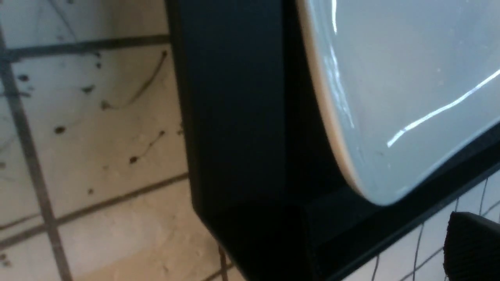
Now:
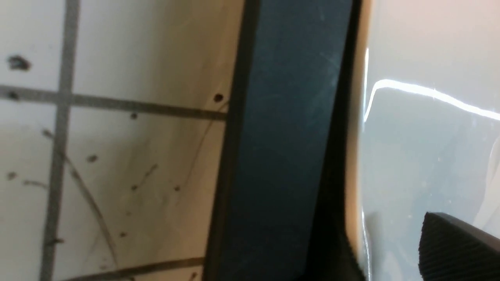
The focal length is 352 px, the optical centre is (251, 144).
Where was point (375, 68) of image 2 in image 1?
out of view
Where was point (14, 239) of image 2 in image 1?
out of view
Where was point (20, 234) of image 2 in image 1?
out of view
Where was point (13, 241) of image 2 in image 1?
out of view
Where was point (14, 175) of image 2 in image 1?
out of view
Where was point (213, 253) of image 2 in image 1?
on the gripper
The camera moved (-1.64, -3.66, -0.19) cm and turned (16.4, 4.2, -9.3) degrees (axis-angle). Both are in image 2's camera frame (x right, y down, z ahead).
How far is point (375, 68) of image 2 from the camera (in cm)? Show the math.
Same point in image 1: out of view, so can't triangulate
Depth ≈ 11.9 cm
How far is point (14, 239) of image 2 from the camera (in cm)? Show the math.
Same point in image 1: out of view, so can't triangulate
Depth ≈ 6.6 cm
